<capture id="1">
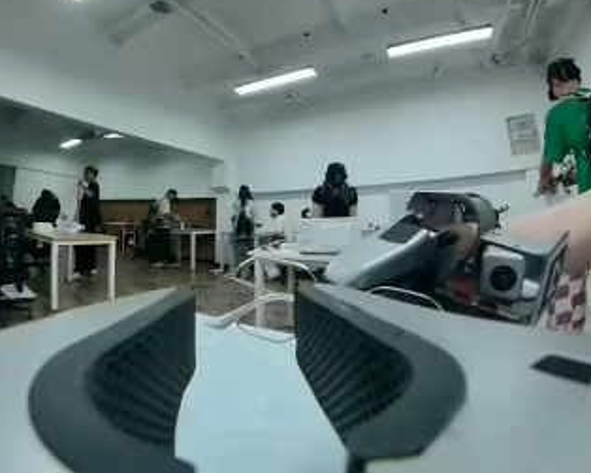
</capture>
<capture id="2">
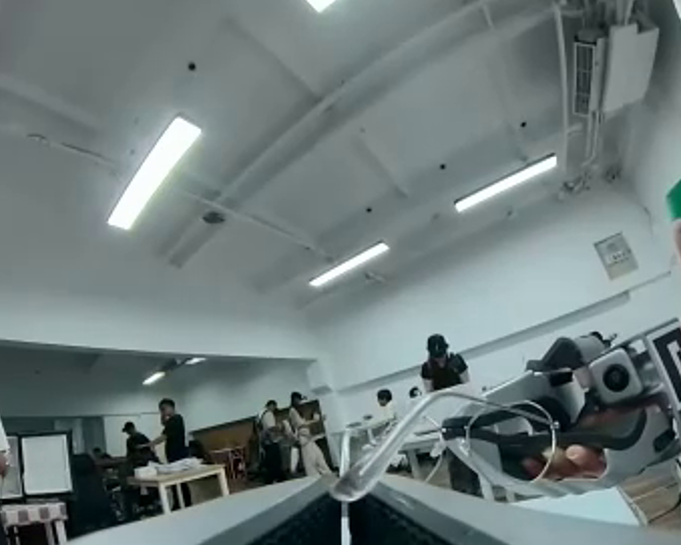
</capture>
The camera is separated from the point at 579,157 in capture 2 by 3.6 m.
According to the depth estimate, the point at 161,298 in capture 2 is 3.5 m from the camera.
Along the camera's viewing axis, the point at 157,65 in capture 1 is 3.4 m out.
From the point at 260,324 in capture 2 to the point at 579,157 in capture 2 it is 5.3 m.
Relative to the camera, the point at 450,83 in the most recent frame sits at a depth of 2.7 m.
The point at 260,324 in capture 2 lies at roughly 4.7 m from the camera.
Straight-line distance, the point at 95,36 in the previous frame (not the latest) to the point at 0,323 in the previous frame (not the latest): 3.4 m.
